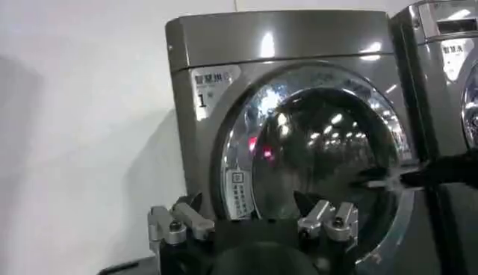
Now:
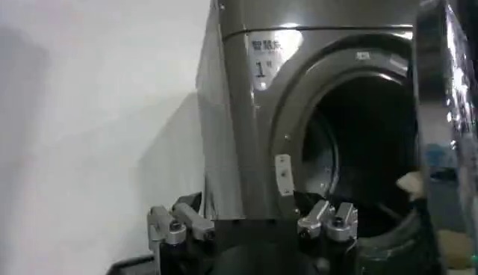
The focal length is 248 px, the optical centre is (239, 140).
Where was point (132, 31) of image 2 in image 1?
[118, 53]
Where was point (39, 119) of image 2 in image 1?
[34, 136]
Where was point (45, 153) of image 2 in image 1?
[40, 167]
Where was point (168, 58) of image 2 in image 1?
[151, 76]
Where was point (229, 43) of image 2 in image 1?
[176, 78]
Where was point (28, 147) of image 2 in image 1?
[25, 163]
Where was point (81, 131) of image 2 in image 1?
[72, 146]
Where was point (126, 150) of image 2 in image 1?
[114, 163]
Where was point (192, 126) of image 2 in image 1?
[175, 139]
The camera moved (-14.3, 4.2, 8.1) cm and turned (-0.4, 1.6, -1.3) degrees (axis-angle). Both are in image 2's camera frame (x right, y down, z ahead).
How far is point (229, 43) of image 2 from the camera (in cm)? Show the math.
In image 1: (176, 78)
Lens distortion: small
Without the rotation = (176, 78) rotated by (0.4, -1.6, 1.3) degrees = (170, 74)
Shift in x = 170 - 229 = -59 px
Pixels from centre = 170 - 239 = -69 px
Depth = (focal length * move right - pixels from centre * move ahead) / shift = (248 * (-14.3) - (-69) * 8.1) / (-59) = (-3546.4 - (-558.9)) / (-59) = -2987.5 / (-59) = 50.6 cm
